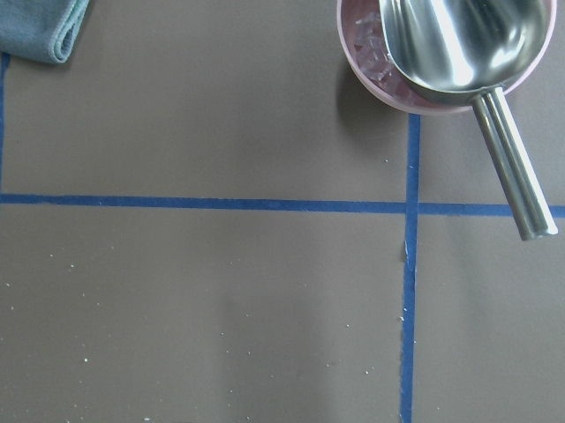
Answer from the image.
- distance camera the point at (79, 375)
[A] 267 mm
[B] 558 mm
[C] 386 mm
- [C]
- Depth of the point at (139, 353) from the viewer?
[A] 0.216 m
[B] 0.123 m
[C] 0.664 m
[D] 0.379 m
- [D]
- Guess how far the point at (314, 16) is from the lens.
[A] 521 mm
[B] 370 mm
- [B]
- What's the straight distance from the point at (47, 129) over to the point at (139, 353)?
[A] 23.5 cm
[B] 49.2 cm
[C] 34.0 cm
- [A]
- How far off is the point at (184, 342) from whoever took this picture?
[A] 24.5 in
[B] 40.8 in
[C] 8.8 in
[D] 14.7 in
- [D]
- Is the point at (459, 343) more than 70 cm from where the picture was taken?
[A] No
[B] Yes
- [A]
